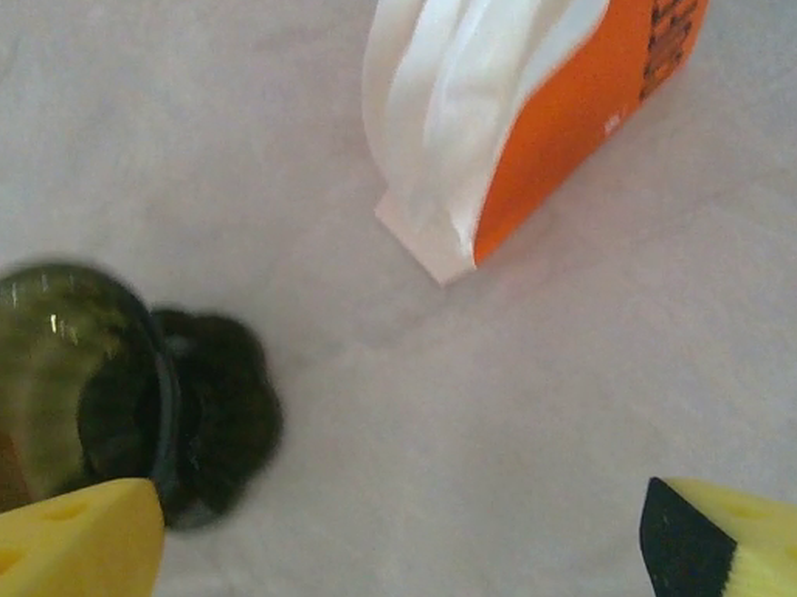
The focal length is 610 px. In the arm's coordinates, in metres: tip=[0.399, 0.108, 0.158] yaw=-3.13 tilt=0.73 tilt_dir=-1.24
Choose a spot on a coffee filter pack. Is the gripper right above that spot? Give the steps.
Coffee filter pack: at (524, 78)
Going straight down, the gripper lands at: (505, 457)
Error right in the picture ≈ 0.020 m
Error up in the picture ≈ 0.101 m
Picture right, in the arm's axes = (cos(yaw), sin(yaw)) = (cos(-3.13), sin(-3.13)) = (-1.000, -0.012)
Picture up, in the arm's axes = (-sin(yaw), cos(yaw)) = (0.012, -1.000)
Move = error right × picture right + error up × picture up = 0.020 × (-1.000, -0.012) + 0.101 × (0.012, -1.000) = (-0.019, -0.101) m
Goal = tip + move = (0.399, 0.108) + (-0.019, -0.101) = (0.380, 0.007) m
Length of the move = √((-0.019)² + (-0.101)²) = 0.103 m
Lined up (within 0.02 m)? 0.103 ≥ 0.02, so no
